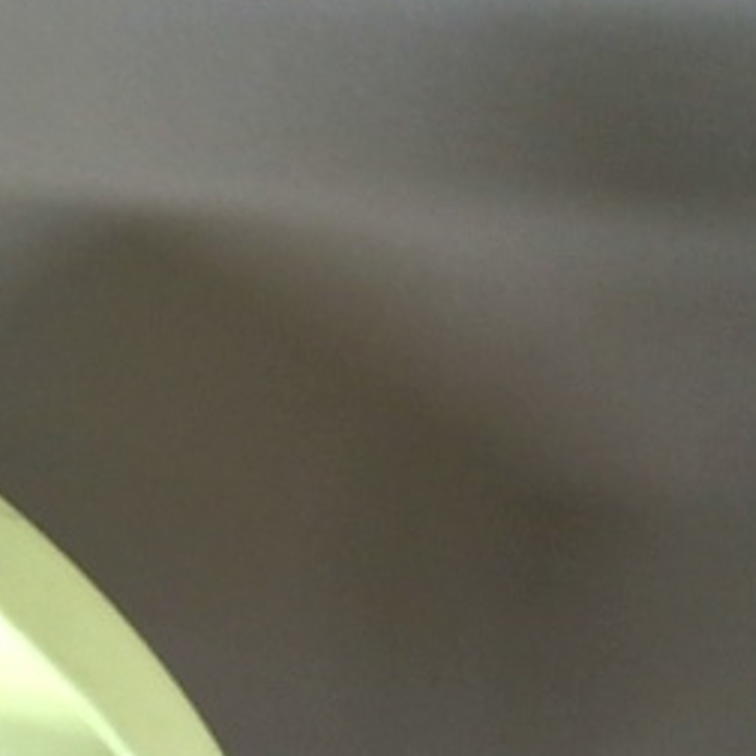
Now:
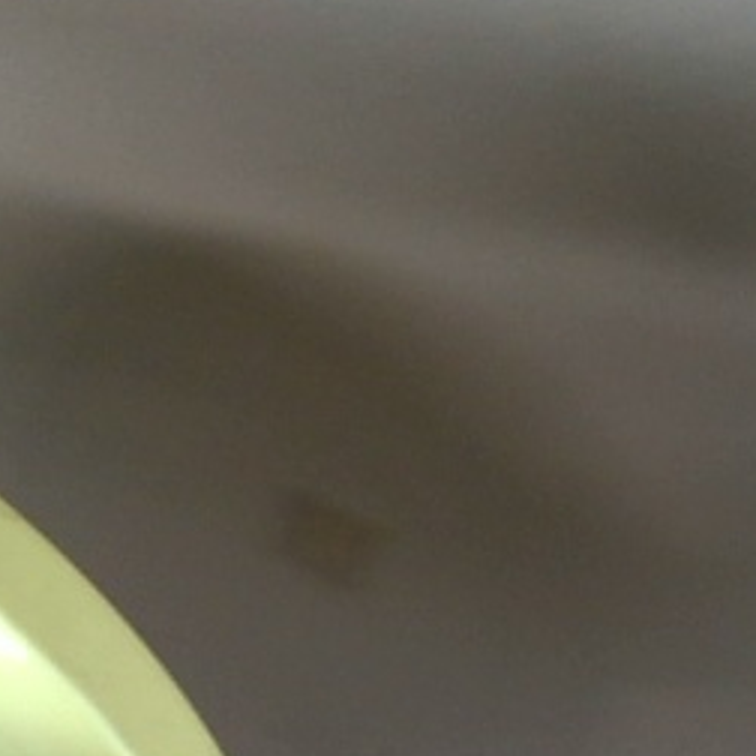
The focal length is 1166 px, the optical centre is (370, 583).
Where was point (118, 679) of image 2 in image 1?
moved
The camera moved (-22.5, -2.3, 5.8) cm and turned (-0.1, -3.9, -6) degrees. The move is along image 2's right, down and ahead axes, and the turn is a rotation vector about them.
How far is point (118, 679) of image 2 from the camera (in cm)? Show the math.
Match in image 1: it moved, so can't triangulate
Depth by eye ≈ 12.9 cm
